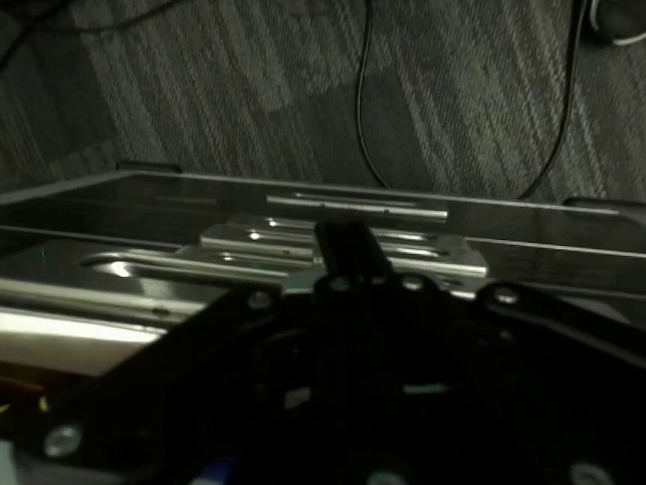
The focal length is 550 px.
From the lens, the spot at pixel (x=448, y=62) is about 37 in away.
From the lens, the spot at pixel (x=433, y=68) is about 37 in away.
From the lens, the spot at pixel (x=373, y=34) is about 38 in away.
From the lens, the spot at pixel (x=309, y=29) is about 38 in away.
